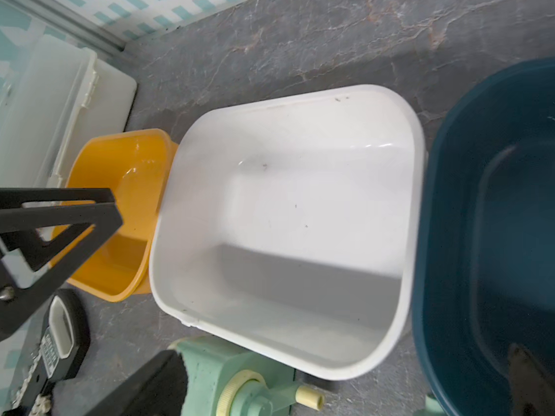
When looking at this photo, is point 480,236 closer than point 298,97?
Yes

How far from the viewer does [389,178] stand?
0.246 m

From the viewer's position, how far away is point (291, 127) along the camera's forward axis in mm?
293

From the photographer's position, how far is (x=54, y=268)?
22.8cm

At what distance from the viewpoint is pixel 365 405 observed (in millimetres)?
230

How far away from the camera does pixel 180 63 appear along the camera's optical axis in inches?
20.70

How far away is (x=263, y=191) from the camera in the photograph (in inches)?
13.45

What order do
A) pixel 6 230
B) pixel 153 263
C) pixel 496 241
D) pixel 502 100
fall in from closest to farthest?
pixel 502 100
pixel 496 241
pixel 6 230
pixel 153 263

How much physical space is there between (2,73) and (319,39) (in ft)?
1.991

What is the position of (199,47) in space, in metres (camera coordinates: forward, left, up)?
(0.496, 0.106, 0.217)

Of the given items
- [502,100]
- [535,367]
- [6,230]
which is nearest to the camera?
[535,367]

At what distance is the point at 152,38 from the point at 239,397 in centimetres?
59.0

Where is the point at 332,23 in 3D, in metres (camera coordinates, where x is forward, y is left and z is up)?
(0.325, -0.057, 0.177)

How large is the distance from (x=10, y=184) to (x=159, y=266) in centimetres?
32.0

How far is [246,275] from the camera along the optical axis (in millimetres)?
334

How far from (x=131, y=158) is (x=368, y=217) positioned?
1.278ft

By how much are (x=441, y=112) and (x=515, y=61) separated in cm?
5.8

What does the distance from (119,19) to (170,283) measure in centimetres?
56.1

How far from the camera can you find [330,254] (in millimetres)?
272

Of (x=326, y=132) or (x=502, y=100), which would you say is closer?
(x=502, y=100)

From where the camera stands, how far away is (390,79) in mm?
265

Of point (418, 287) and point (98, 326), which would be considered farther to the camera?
point (98, 326)

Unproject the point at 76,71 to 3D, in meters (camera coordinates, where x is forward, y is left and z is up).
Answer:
(0.545, 0.287, 0.190)
